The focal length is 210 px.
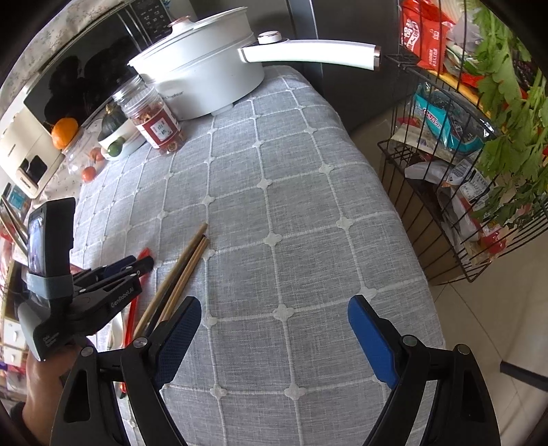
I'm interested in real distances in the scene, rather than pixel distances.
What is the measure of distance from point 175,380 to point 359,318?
0.624 ft

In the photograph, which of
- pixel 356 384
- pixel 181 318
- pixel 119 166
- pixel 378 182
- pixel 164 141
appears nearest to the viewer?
pixel 181 318

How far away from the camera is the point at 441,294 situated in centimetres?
38.6

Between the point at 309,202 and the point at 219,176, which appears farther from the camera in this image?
the point at 219,176

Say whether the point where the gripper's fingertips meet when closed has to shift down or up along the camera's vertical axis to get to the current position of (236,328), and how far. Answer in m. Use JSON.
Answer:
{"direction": "down", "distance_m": 0.041}

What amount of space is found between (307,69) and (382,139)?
14.17 inches

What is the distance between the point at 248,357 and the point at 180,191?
0.22 meters

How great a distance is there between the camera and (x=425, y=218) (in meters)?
0.30

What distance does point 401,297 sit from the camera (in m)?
0.15

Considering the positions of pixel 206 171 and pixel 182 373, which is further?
pixel 206 171

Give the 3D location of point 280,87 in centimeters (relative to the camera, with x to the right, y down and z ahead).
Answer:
(0.9, -28.1, 31.1)

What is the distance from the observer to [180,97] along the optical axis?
262mm

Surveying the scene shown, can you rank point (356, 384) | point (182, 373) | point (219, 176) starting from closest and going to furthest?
point (356, 384), point (182, 373), point (219, 176)

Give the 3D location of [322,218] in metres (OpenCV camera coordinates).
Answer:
(0.045, -0.023, 0.199)

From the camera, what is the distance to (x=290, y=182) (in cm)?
22.4

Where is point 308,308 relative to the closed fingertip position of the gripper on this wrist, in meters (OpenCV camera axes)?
(0.027, 0.019, 0.040)

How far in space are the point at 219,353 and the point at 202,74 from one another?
367 millimetres

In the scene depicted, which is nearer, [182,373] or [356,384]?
[356,384]

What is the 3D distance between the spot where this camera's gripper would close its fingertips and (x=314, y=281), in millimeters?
58

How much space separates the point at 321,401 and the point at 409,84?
1.07m

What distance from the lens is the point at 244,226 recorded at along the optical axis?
0.22 meters

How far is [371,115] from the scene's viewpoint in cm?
59.8

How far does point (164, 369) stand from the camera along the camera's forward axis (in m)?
0.06

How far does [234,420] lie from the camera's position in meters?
0.14

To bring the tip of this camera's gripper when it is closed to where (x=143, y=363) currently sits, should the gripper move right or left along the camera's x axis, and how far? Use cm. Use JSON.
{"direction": "left", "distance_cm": 4.9}

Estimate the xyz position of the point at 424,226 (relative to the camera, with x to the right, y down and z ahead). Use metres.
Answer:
(0.270, -0.027, 0.314)

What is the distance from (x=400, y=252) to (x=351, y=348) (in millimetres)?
94
